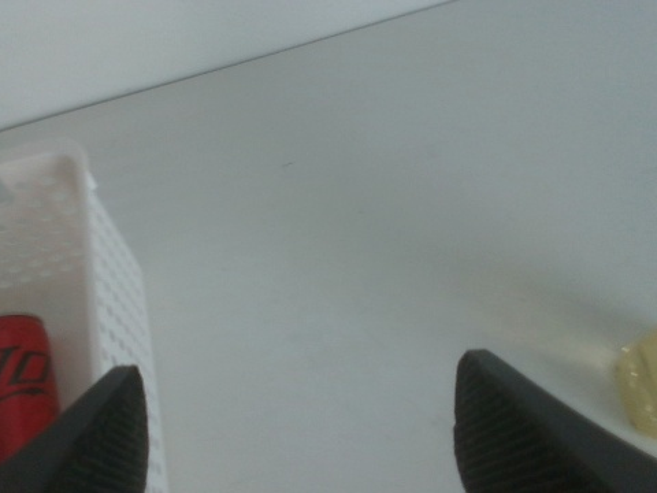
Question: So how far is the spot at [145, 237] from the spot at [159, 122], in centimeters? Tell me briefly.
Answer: Close to 11.3cm.

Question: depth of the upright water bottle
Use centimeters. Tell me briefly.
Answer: This photo doesn't show any upright water bottle.

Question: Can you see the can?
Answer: yes

